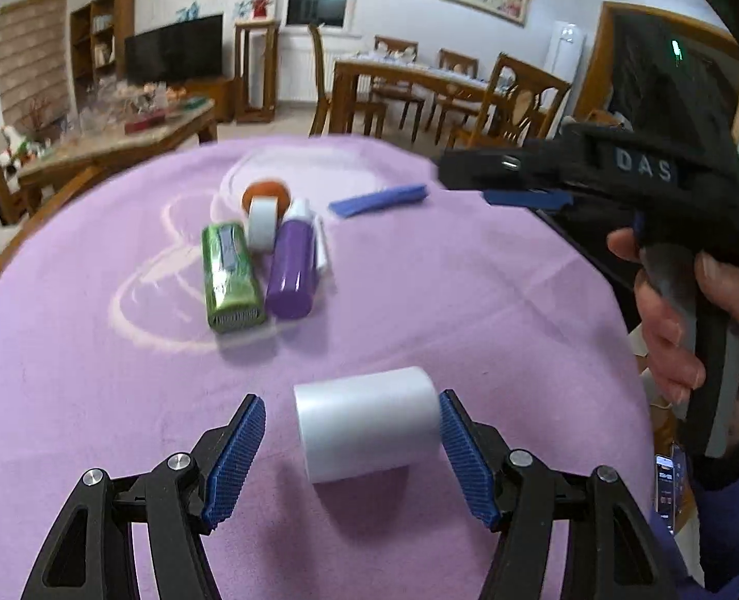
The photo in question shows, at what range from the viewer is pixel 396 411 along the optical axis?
0.105 m

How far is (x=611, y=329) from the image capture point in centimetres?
20.4

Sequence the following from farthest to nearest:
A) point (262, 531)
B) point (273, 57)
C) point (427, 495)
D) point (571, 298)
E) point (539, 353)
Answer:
point (273, 57) → point (571, 298) → point (539, 353) → point (427, 495) → point (262, 531)

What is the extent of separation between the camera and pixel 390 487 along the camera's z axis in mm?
119

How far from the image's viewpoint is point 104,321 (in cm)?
14.8

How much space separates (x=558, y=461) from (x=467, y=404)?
0.062m

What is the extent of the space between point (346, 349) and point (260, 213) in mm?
97

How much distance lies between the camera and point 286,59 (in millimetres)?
2714

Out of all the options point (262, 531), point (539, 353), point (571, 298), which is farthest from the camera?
point (571, 298)

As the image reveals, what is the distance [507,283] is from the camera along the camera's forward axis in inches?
8.77

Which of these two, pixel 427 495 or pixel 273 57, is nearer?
pixel 427 495

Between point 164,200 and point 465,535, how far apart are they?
333mm

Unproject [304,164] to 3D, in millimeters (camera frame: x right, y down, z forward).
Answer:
(-67, -144, 313)

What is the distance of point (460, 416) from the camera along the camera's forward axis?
96 millimetres

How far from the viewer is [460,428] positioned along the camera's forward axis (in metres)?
0.091

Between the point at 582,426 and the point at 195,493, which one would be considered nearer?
the point at 195,493

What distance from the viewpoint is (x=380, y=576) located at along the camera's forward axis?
9.0cm

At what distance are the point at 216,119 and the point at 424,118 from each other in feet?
7.614

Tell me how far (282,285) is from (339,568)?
13.3cm

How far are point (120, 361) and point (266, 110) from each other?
3557 mm

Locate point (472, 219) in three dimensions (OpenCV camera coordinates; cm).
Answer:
(9.5, -7.4, 27.8)

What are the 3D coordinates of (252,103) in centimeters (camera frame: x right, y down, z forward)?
(-124.6, -219.5, 288.4)

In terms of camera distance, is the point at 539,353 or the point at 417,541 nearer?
the point at 417,541
